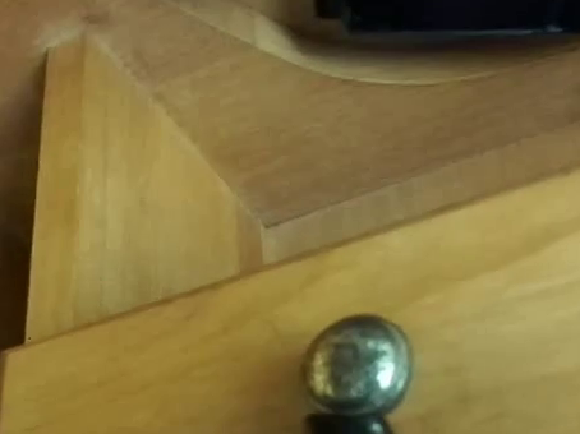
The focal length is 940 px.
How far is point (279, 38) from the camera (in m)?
0.346
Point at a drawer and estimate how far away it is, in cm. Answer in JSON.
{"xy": [179, 429], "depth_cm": 20.5}
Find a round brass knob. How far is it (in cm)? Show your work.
Position in the image: (357, 365)
Edges: (305, 365), (412, 365)
Size in pixels = 412 - 305 = 107 px
True size ~ 2.0 cm
Distance = focal length * true size / size in pixels = 940 * 2.0 / 107 = 17.6 cm
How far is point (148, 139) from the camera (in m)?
0.352
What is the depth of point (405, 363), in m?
0.181
